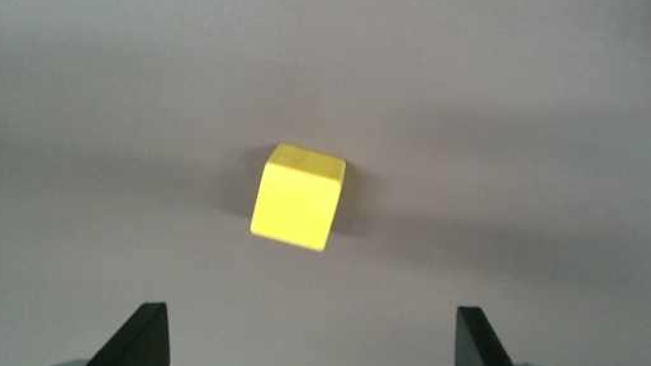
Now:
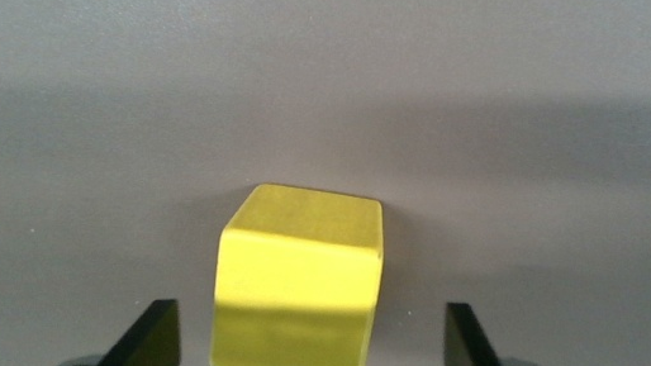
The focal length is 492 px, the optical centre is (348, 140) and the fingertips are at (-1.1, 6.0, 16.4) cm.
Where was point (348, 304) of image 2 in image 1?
[322, 207]
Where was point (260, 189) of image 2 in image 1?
[281, 146]
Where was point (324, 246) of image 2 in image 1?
[314, 176]
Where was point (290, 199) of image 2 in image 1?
[298, 153]
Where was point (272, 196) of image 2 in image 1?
[288, 151]
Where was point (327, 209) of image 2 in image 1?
[316, 161]
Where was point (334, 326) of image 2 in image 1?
[315, 217]
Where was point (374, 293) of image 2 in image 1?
[335, 202]
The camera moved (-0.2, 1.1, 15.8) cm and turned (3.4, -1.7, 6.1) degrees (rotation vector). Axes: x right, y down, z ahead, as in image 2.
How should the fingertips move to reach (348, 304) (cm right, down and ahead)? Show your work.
Same point in image 1: (322, 207)
Lens distortion: small
Without the rotation = (322, 207) rotated by (-3.4, 1.7, -6.1) degrees = (345, 239)
Disparity in y = 239 - 304 = -65 px
Pixels from centre = 239 - 140 = 99 px
Depth = (focal length * move down - pixels from centre * move ahead) / disparity = (492 * 1.1 - 99 * 15.8) / (-65) = (541.2 - 1564.2) / (-65) = -1023 / (-65) = 15.7 cm
Right of the camera = (x - centre x) * depth / focal length = (348 - 348) * 15.7 / 492 = 0.0 cm
Down from the camera = (y - centre y) * depth / focal length = (304 - 140) * 15.7 / 492 = 5.2 cm
From the fingertips = (right, down, depth) - fingertips = (0.0, 5.2, 15.7) - (-1.1, 6.0, 16.4) = (1.1, -0.8, -0.7) cm
Between the fingers? yes
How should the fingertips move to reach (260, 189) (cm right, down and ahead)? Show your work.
Same point in image 1: (281, 146)
Lens distortion: small
Without the rotation = (281, 146) rotated by (-3.4, 1.7, -6.1) degrees = (298, 181)
Disparity in x = 298 - 260 = 38 px
Pixels from centre = 298 - 348 = -50 px
Depth = (focal length * move right - pixels from centre * move ahead) / disparity = (492 * (-0.2) - (-50) * 15.8) / 38 = (-98.4 - (-790)) / 38 = 691.6 / 38 = 18.2 cm
Right of the camera = (x - centre x) * depth / focal length = (260 - 348) * 18.2 / 492 = -3.3 cm
Down from the camera = (y - centre y) * depth / focal length = (189 - 140) * 18.2 / 492 = 1.8 cm
From the fingertips = (right, down, depth) - fingertips = (-3.3, 1.8, 18.2) - (-1.1, 6.0, 16.4) = (-2.2, -4.2, 1.8) cm
Between the fingers? no
